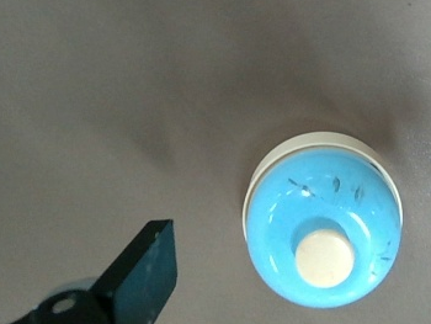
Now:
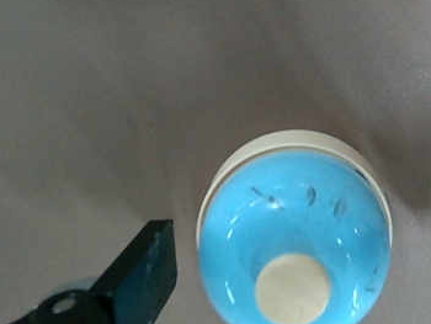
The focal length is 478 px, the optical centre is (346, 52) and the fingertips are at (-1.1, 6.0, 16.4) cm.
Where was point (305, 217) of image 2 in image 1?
[332, 201]
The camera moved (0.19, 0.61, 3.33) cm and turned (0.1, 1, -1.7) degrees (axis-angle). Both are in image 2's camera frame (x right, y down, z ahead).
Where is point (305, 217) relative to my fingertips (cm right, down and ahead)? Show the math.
Match in image 1: (332, 201)
Lens distortion: small
Corrected for the turn = (332, 201) rotated by (-0.1, -1, 1.7) degrees = (319, 201)
Disparity in y = 201 - 217 = -16 px
Pixels from centre = 201 - 52 = 149 px
Depth = (focal length × move down - pixels from centre × move ahead) / disparity = (478 × 0.61 - 149 × 3.33) / (-16) = (291.58 - 496.17) / (-16) = -204.59 / (-16) = 12.8 cm
Right of the camera = (x - centre x) × depth / focal length = (305 - 346) × 12.8 / 478 = -1.1 cm
Down from the camera = (y - centre y) × depth / focal length = (217 - 52) × 12.8 / 478 = 4.4 cm
From the fingertips = (right, down, depth) - fingertips = (-1.1, 4.4, 12.8) - (-1.1, 6.0, 16.4) = (0.0, -1.6, -3.6) cm
Between the fingers? no
